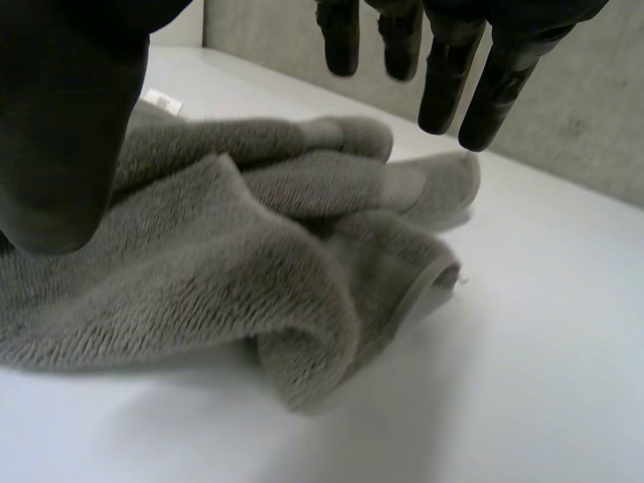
Q: How far is the spot at pixel (154, 452) from the spot at pixel (321, 372) (centimetres)? Roughly is fine. Write numbers in words.
A: eight centimetres
Q: What's the distance to the spot at pixel (218, 438) from the camera position (centimetres)? Roughly is fine. Write numbers in words.
A: seventeen centimetres
Q: Camera distance of the spot at pixel (486, 182) (centimetres)? Roughly is fine. Write numbers in words.
A: fifty centimetres
Q: Tell me whether the spot at pixel (552, 199) is closer to the camera than the spot at pixel (154, 452). Return a boolean.
A: false
Q: Tell me if the spot at pixel (471, 331) is beyond 11 centimetres from the camera. Return a boolean.
A: true
